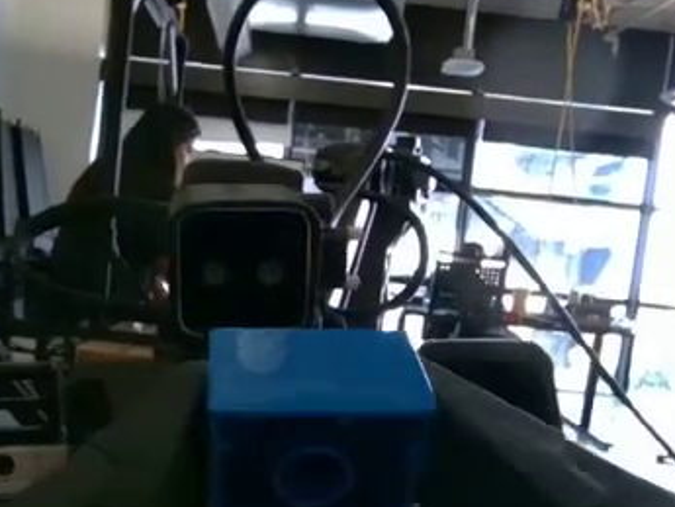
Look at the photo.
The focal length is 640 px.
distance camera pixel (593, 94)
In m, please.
4.24 m.
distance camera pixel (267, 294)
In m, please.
0.21 m.
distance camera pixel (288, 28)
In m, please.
3.94 m.
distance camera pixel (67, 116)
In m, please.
3.45 m.
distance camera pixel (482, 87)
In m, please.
4.15 m.
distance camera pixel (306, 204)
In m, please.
0.20 m.
